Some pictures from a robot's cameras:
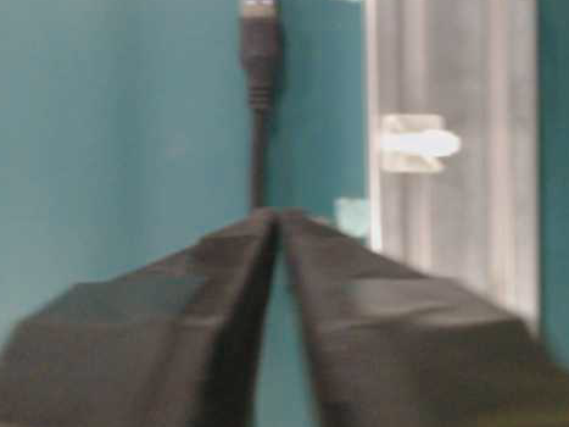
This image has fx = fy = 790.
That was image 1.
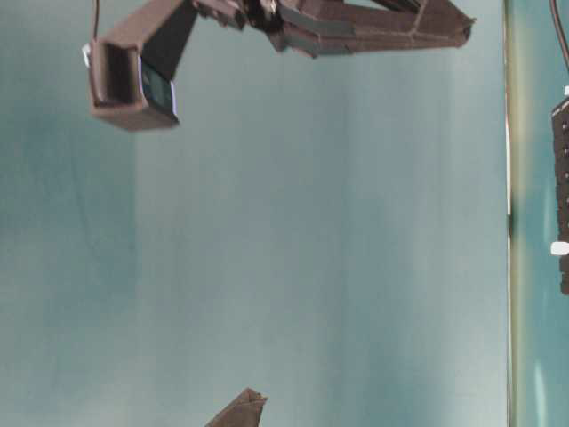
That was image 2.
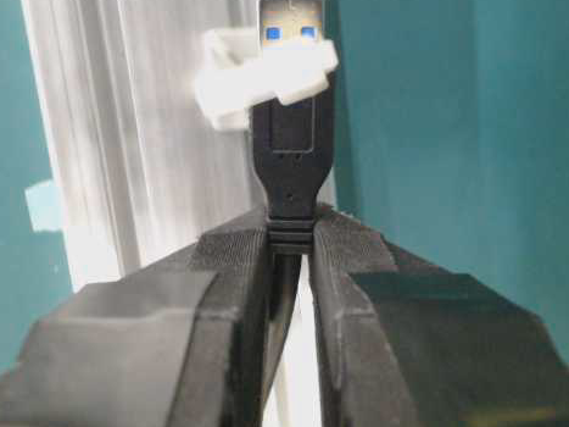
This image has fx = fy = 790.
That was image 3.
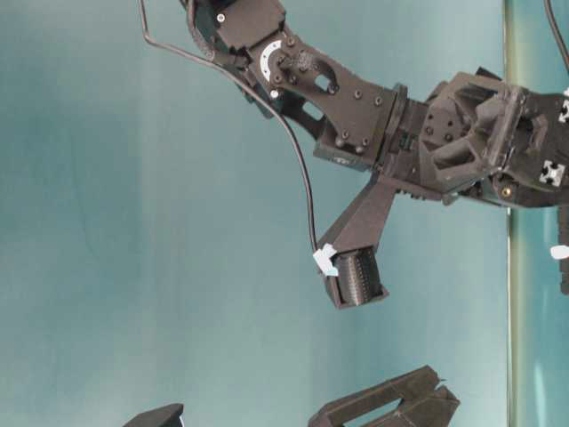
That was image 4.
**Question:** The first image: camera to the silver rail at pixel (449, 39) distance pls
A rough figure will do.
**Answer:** 11in

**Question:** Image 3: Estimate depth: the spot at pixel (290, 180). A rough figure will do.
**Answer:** 6in

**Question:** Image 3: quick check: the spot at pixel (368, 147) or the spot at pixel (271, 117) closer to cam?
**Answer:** The spot at pixel (271, 117)

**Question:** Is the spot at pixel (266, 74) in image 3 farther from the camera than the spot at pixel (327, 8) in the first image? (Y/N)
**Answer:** N

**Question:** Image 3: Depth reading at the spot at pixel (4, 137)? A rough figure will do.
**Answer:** 7in

